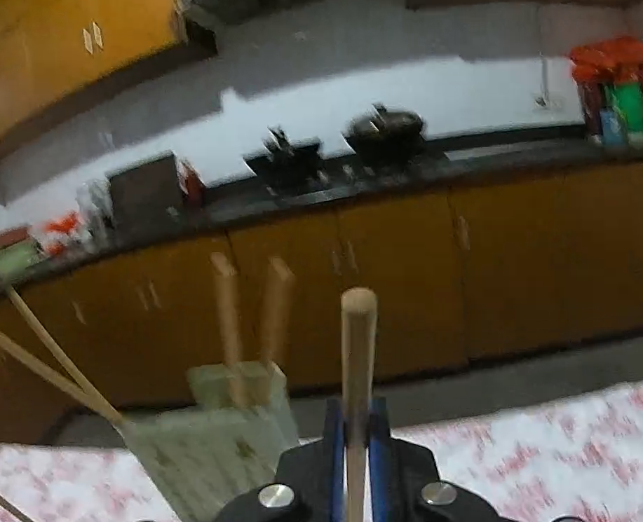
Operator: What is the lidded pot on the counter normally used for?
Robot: Cooking food
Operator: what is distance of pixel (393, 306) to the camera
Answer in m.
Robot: Approx. 1.49m.
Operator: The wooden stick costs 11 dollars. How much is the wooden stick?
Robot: 11 dollars
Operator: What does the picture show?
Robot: A tilted, slightly blurry view of a kitchen with brown cabinets and a dark countertop, with a black gripper, a wooden stick and a pale green container with sticks in front.
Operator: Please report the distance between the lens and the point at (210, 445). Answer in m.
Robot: Approx. 0.29m.
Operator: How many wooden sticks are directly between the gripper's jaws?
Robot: There is one wooden stick between the jaws.
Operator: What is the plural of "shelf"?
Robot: The plural of "shelf" is "shelves".
